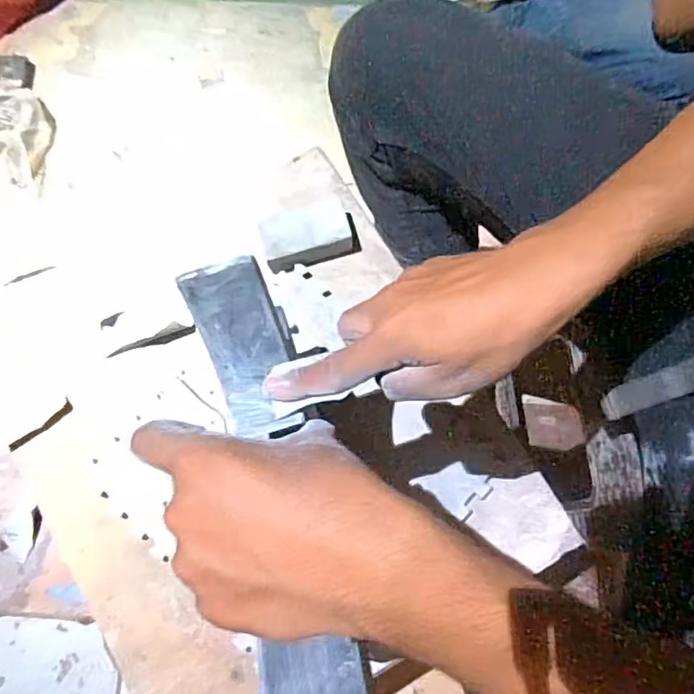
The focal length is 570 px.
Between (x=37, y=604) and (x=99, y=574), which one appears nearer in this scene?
(x=99, y=574)

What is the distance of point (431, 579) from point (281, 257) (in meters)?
0.431

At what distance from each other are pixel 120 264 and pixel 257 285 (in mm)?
845

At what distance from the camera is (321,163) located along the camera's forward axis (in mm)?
660

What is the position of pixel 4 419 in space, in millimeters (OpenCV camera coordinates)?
(-600, 131, 1019)

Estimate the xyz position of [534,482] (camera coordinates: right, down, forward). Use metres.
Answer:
(0.186, 0.137, 0.559)

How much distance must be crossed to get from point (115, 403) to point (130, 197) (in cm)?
62.9

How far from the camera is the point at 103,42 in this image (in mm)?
1196

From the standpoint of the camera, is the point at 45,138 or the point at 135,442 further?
the point at 45,138

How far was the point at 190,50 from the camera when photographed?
117.1 cm

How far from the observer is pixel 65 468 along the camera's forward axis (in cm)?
59.0

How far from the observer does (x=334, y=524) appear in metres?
0.226

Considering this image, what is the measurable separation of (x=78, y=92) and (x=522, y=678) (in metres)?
1.283

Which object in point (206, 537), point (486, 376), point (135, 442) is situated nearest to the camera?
point (206, 537)

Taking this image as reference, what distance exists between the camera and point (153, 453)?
26.5 cm

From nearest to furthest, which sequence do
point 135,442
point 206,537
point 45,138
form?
1. point 206,537
2. point 135,442
3. point 45,138

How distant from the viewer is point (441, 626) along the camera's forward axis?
0.696 feet

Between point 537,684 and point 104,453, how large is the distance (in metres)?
0.495

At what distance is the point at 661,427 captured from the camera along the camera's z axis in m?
0.438

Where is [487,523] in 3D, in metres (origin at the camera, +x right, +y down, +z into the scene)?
(0.138, 0.175, 0.550)

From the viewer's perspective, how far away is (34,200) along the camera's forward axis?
1.116 m

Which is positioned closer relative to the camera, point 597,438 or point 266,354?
point 266,354

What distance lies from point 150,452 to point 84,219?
38.37 inches
